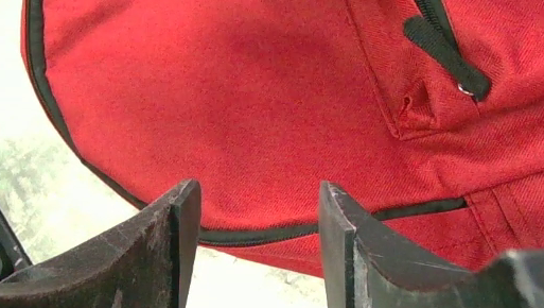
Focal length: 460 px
Input: Measure the surface at (284,56) to the surface at (294,53), straight line. (in centimetres) Format: JSON
Output: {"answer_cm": 0.6}
Input: Say the depth of the surface at (267,216). (in centimetres) Format: JSON
Output: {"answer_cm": 21.8}
Input: Checking: how far is the surface at (168,71) from my camera right now (centimetres)? Format: JSON
Output: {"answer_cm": 25.7}
